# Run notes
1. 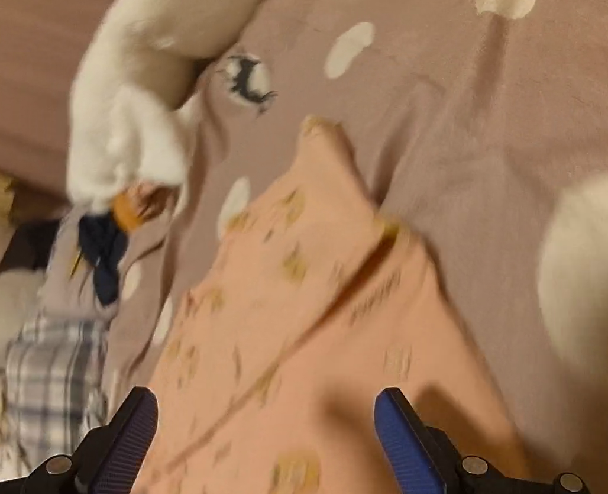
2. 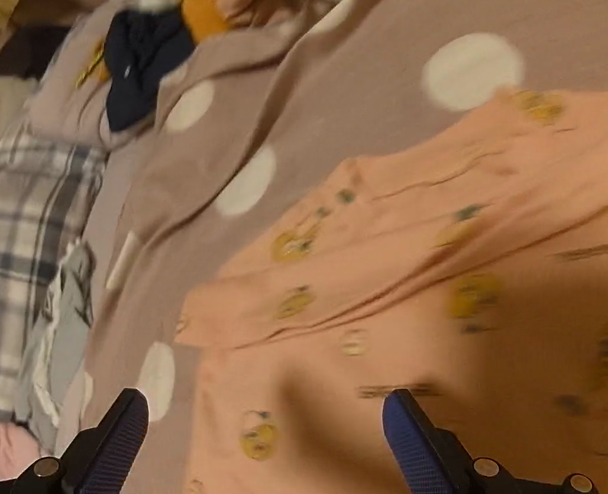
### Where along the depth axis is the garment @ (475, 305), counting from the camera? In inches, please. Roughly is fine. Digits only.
5

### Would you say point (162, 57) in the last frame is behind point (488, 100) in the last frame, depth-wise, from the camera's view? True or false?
True

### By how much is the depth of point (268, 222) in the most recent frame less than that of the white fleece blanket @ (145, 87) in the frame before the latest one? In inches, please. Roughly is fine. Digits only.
7

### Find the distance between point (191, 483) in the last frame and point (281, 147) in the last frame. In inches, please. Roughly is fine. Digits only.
10

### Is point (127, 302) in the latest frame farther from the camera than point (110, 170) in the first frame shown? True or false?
False

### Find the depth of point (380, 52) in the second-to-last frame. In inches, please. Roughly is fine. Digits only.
10

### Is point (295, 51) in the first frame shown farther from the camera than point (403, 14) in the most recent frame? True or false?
True

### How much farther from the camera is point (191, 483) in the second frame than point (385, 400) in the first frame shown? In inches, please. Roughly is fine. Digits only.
3

